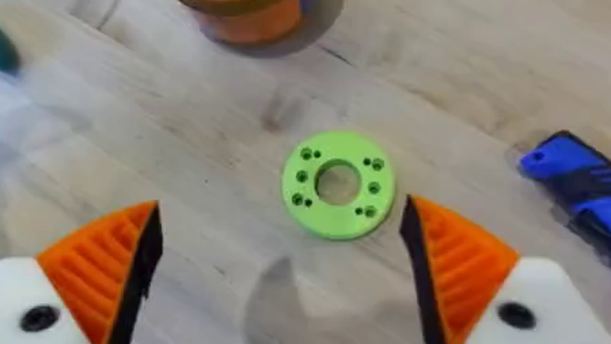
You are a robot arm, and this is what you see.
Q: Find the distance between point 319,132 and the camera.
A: 428 millimetres
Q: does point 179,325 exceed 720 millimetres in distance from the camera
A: no
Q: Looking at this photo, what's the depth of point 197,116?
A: 440 millimetres
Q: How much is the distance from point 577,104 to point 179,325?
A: 370 millimetres
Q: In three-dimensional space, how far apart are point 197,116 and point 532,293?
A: 358 millimetres
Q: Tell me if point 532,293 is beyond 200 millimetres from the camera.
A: no
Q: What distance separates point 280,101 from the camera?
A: 437 millimetres
